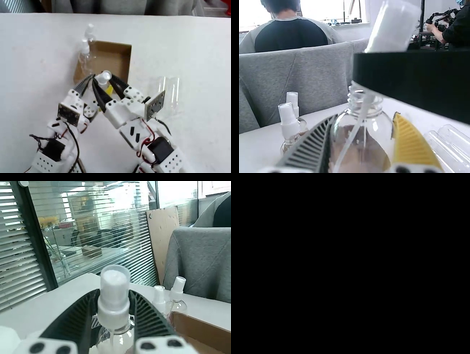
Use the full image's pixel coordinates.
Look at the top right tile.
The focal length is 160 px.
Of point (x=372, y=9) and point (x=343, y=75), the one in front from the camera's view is point (x=343, y=75).
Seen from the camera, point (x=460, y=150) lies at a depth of 31 cm.
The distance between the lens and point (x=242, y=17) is 193 cm.
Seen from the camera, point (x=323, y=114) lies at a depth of 51 cm.
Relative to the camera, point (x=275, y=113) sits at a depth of 53 cm.
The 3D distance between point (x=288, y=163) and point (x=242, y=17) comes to 243 cm.
